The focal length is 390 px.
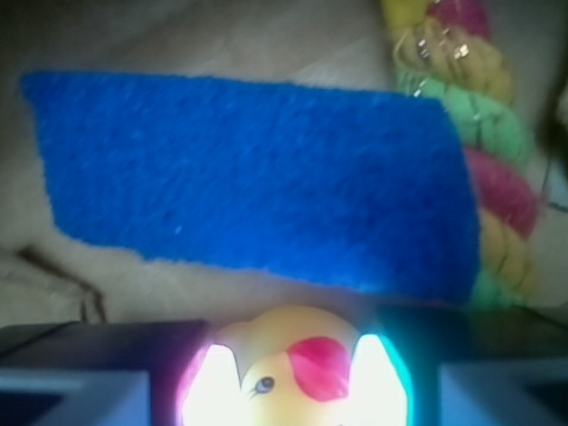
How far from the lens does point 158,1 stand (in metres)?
0.074

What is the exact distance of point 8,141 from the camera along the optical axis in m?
0.079

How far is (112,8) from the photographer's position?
0.073 meters

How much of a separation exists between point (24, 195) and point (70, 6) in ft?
0.133

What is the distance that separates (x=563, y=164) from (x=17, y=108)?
109 millimetres

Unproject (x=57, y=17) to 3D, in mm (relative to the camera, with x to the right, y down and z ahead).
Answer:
(-43, -38, 71)

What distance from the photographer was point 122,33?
0.247 ft

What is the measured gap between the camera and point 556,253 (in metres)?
0.072

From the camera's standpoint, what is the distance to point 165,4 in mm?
74

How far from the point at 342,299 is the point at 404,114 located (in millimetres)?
36

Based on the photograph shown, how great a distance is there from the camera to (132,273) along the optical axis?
8.2 centimetres

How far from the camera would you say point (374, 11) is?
0.076m

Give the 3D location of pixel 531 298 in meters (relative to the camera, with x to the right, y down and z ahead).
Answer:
(0.046, 0.016, 0.072)

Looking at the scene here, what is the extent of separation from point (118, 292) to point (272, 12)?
0.066m

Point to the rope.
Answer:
[473, 144]

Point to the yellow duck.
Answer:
(289, 398)
